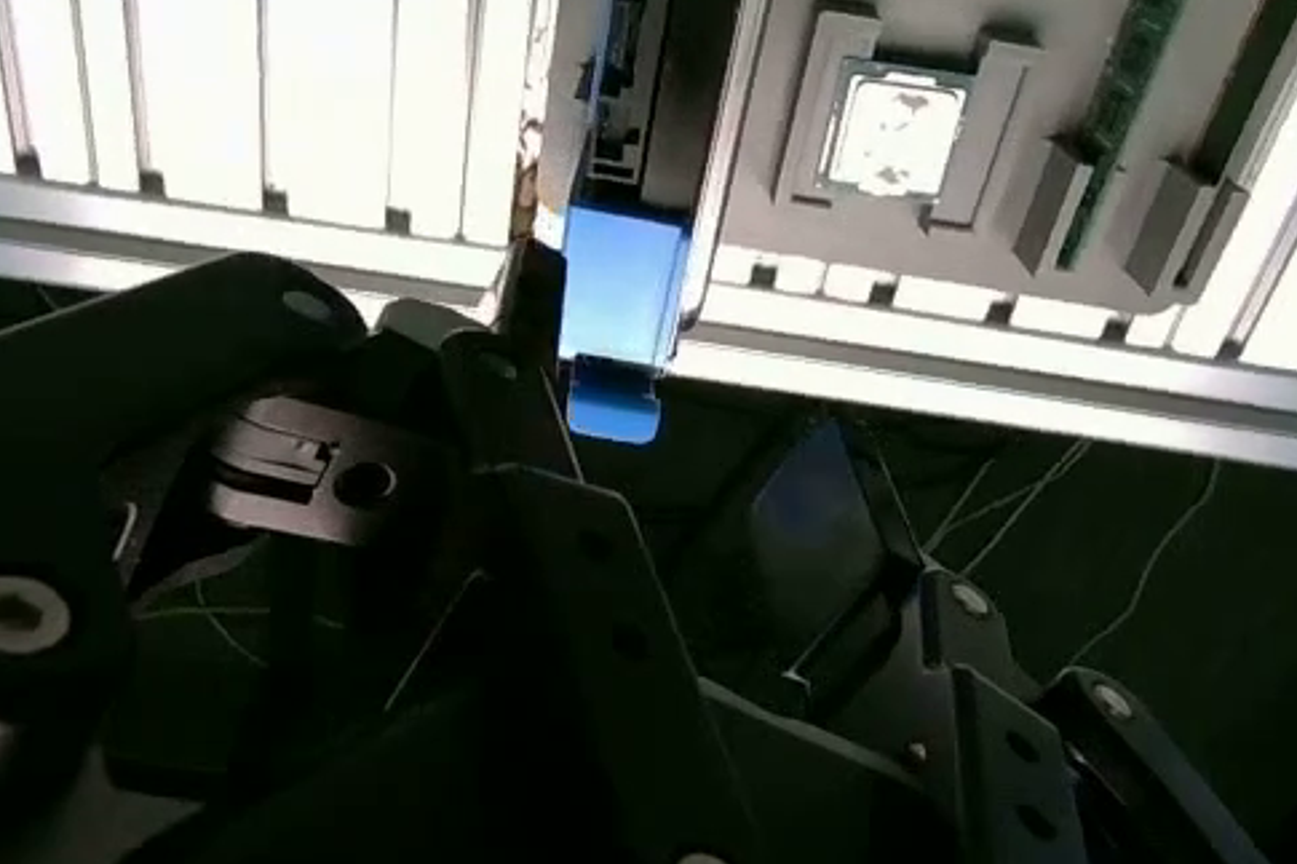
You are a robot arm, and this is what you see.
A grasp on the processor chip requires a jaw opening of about 3.5 centimetres.
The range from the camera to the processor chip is 29.8 centimetres.
